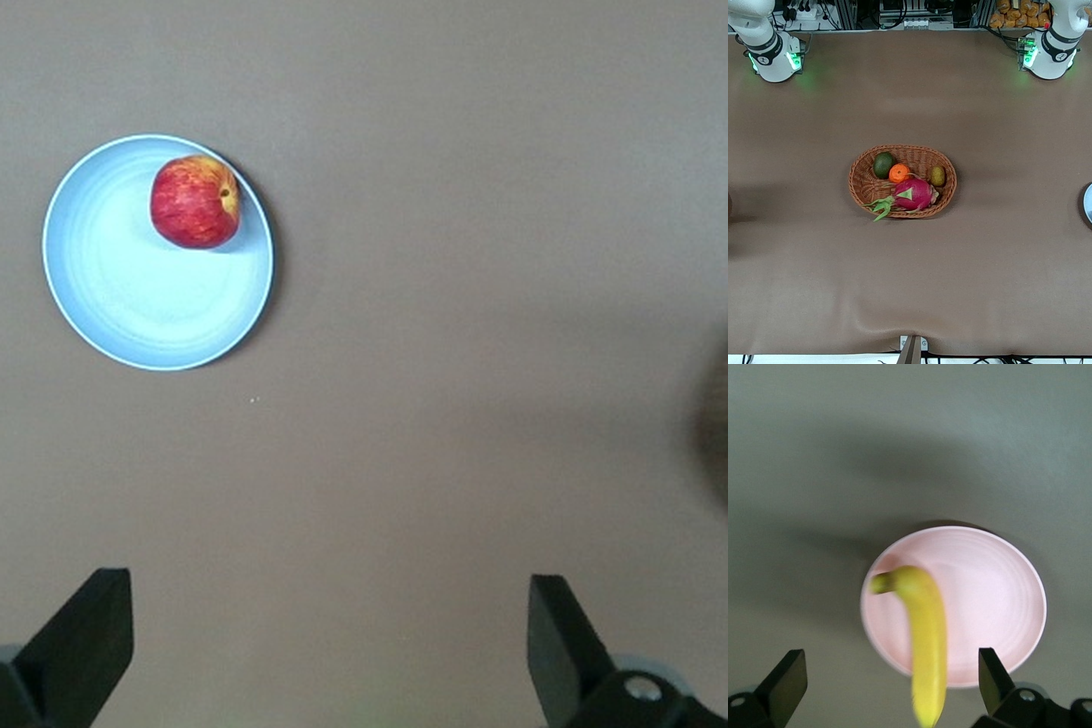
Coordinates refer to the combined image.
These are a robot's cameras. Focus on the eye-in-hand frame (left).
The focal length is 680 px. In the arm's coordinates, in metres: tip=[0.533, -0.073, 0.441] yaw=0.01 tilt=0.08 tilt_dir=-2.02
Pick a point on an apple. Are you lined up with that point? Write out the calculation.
Apple: pixel (195, 200)
Going straight down, the gripper lands at: (380, 347)
Gap right in the image: about -0.136 m
Gap up in the image: about 0.127 m
Image right, in the arm's axes = (cos(yaw), sin(yaw)) = (cos(0.01), sin(0.01)) = (1.000, 0.010)
Image up, in the arm's axes = (-sin(yaw), cos(yaw)) = (-0.010, 1.000)
Move = gap right * image right + gap up * image up = -0.136 * (1.000, 0.010) + 0.127 * (-0.010, 1.000) = (-0.137, 0.126) m
New position = tip + move = (0.533, -0.073) + (-0.137, 0.126) = (0.396, 0.053) m
Length of the move = sqrt((-0.137)^2 + 0.126^2) = 0.186 m
Lined up (within 0.02 m)? 0.186 >= 0.02, so no
